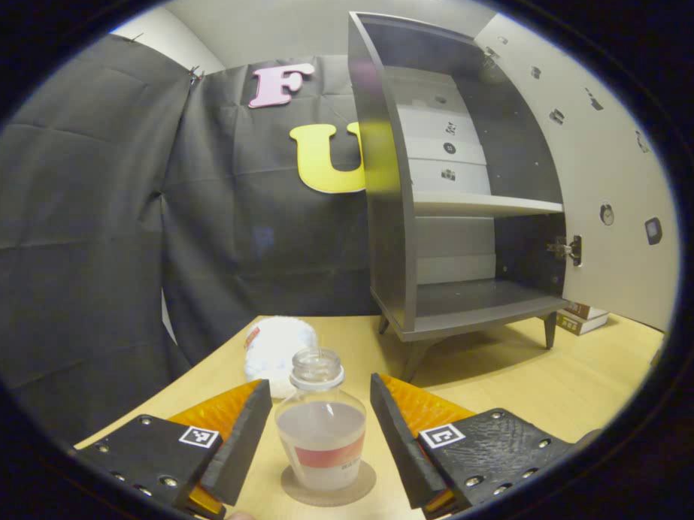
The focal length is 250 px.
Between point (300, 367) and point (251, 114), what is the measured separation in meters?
1.01

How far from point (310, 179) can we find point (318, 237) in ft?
0.72

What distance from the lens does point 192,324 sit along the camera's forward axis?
2.348 feet

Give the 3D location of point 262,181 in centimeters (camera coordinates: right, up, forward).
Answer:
(-27.9, 30.1, 72.8)

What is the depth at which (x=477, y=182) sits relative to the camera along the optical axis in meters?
0.60

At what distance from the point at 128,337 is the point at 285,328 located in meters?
0.58

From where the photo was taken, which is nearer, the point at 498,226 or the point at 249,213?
the point at 498,226

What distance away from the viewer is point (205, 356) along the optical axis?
2.381 feet

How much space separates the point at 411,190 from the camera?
0.30 meters

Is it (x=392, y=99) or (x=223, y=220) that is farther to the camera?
(x=223, y=220)

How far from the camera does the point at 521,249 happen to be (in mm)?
501

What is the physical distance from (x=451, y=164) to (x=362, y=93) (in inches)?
12.93

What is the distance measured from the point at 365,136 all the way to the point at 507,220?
0.45 m

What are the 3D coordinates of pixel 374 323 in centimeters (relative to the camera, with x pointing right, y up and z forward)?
(8.5, -21.7, 70.1)

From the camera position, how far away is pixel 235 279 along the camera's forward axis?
739mm

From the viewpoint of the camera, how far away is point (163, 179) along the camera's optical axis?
661 mm

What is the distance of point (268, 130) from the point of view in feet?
2.41

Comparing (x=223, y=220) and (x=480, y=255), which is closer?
(x=480, y=255)

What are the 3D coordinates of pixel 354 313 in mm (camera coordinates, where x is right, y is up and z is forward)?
(28, -203, 781)

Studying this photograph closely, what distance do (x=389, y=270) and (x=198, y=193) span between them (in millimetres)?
714

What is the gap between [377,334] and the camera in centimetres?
61.6
